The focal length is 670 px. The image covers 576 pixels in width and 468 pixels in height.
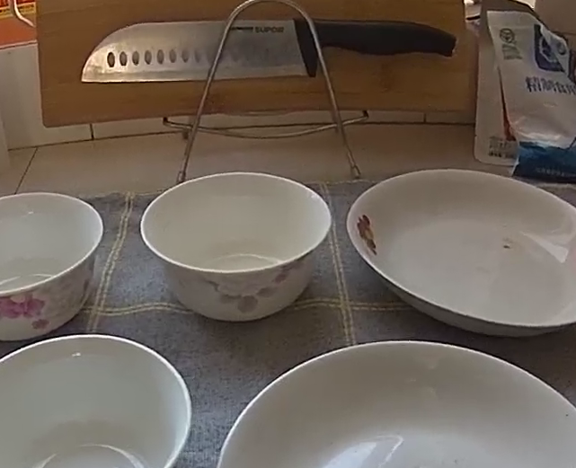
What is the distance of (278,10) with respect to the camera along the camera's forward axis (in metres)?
0.523

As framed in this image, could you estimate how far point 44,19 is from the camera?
514 mm

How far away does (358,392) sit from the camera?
0.321m

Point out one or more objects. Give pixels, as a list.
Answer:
- wire rack [314,40]

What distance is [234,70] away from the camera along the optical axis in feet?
1.746

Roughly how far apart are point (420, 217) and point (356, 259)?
0.063 m

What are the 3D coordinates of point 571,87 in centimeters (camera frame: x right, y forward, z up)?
(26.1, 57.5, 14.5)

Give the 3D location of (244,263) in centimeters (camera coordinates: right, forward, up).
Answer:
(-2.8, 43.3, -1.9)

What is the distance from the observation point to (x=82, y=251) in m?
0.408

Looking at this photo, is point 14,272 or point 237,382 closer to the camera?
point 237,382

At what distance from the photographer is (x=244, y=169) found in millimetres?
568

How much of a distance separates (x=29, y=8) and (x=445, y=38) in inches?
14.28

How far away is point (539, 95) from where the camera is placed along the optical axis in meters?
0.565

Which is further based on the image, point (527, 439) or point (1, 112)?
point (1, 112)

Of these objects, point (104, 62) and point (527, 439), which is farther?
point (104, 62)

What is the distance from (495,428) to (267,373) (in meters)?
0.126

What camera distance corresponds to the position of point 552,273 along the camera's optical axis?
17.19 inches

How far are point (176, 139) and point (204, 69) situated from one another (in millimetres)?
117
